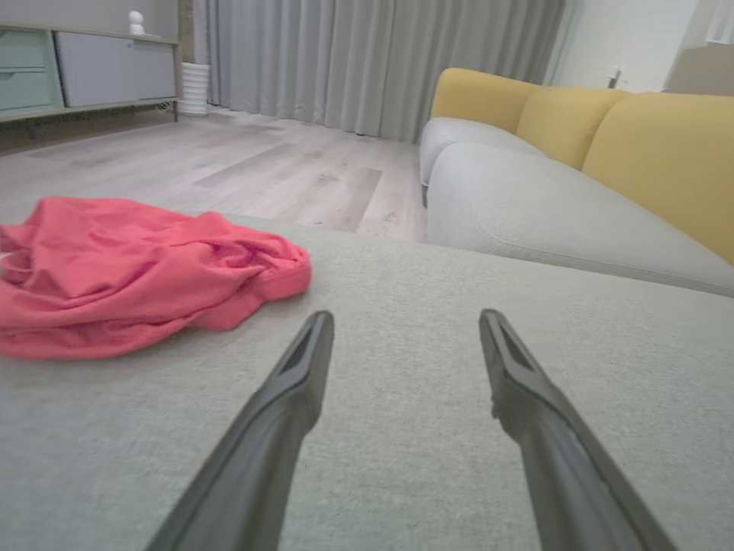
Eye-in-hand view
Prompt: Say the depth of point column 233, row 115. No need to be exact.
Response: Roughly 337 centimeters.

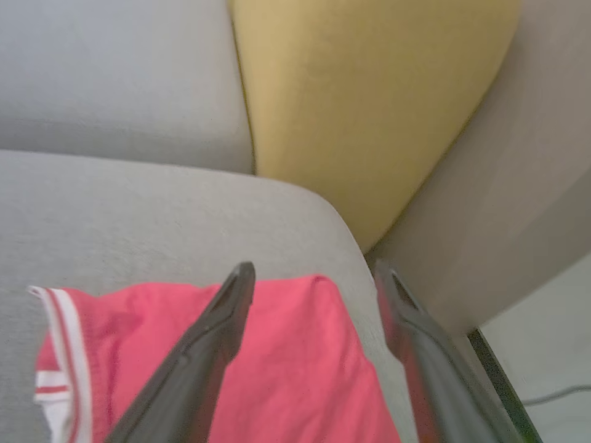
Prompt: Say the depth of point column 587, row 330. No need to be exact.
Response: Roughly 52 centimeters.

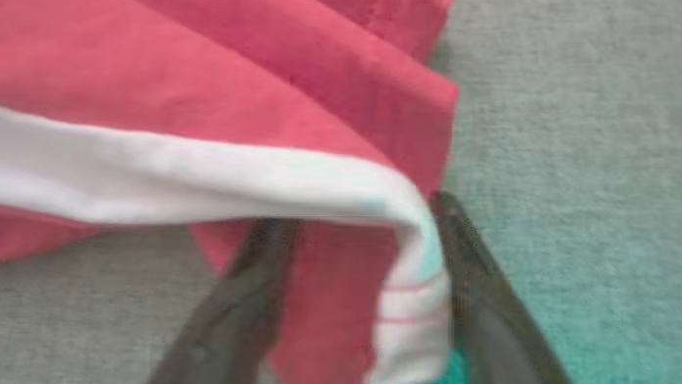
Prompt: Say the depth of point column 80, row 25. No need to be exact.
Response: Roughly 10 centimeters.

